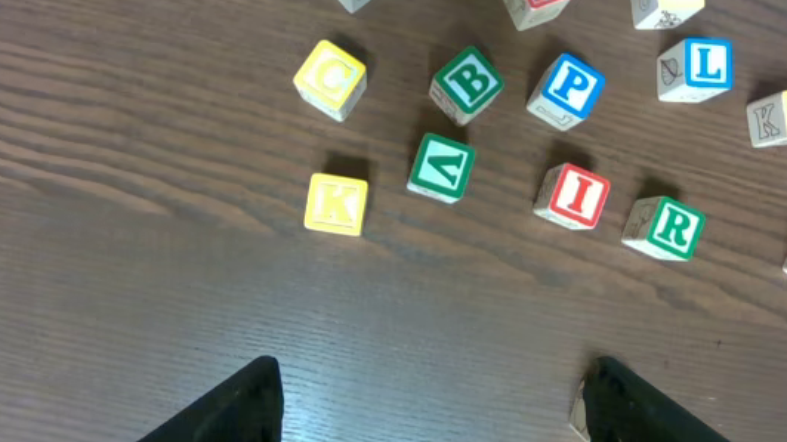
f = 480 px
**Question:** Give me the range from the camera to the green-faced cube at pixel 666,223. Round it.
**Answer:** 11 in

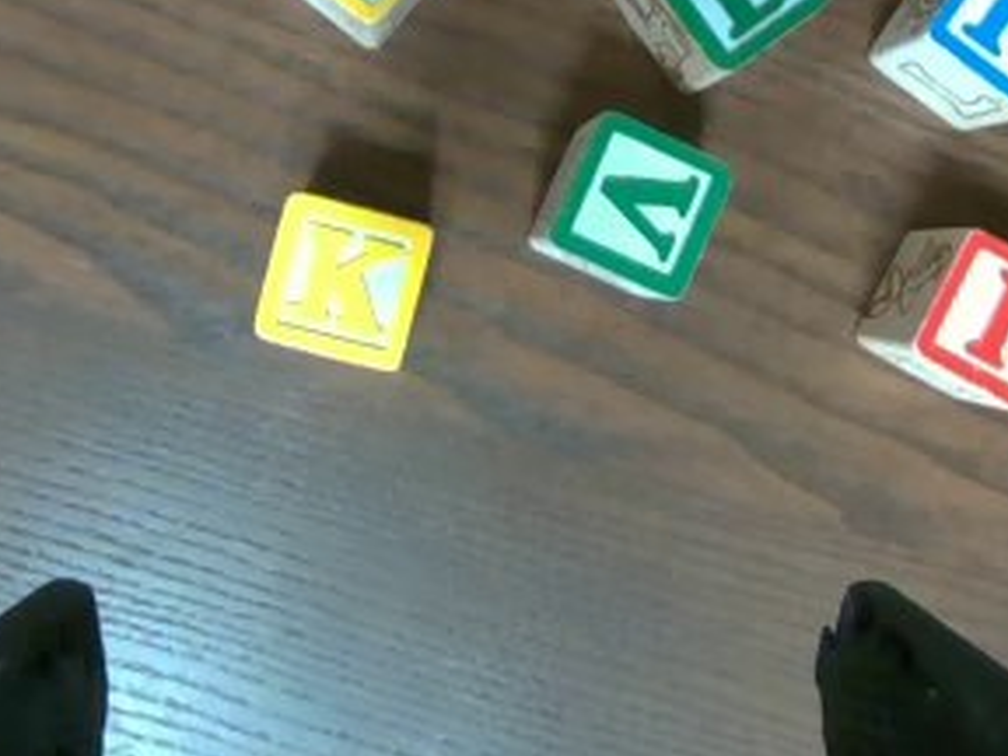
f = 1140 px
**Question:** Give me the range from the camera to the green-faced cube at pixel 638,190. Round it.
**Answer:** 9 in

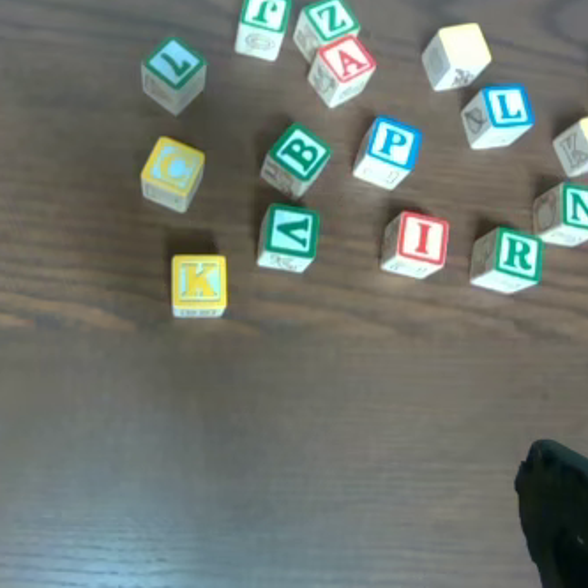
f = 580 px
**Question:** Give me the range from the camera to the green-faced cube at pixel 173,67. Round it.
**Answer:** 14 in

